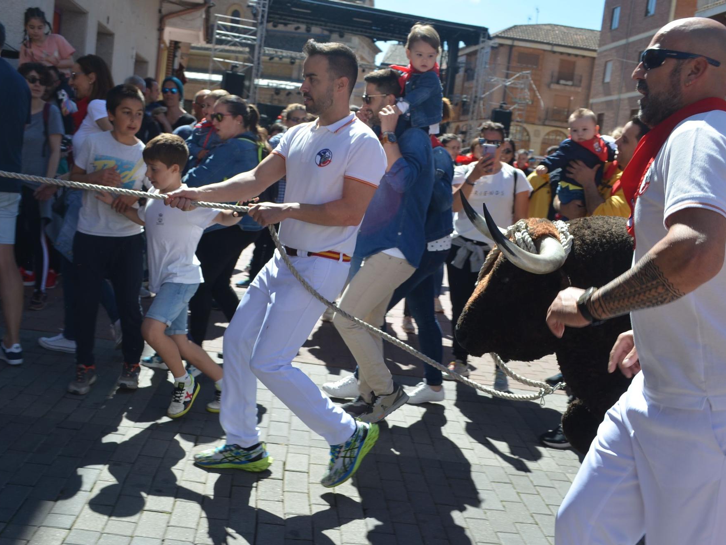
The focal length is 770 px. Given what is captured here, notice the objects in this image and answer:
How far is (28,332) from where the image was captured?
20.4ft

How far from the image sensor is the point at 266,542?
3512 mm

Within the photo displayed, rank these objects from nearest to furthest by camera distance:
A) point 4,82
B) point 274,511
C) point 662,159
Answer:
point 662,159
point 274,511
point 4,82

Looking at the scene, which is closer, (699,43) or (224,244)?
(699,43)

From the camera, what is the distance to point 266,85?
1347 inches

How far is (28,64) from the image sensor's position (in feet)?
21.8

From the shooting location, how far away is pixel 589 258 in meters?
3.13

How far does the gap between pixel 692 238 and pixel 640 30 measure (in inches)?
1743

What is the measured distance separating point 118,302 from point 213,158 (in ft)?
4.10

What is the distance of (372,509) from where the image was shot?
3990mm

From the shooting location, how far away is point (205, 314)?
564 centimetres

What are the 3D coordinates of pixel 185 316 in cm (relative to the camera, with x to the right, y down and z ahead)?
(-116, 29, 503)

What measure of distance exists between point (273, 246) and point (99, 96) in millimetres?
2491

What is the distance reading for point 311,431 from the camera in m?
5.00

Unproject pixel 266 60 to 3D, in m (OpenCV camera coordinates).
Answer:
(-5.64, -12.37, 44.92)

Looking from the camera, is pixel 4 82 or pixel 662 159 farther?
pixel 4 82

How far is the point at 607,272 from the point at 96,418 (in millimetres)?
3227

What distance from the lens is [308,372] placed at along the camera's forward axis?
633cm

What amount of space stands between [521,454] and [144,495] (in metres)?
2.45

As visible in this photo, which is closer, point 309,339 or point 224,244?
point 224,244

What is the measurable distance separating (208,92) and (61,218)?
262 cm

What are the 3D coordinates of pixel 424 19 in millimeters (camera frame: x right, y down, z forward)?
(2154, -8811, 26772)

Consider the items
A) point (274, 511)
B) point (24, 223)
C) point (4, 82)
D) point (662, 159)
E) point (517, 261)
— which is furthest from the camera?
point (24, 223)
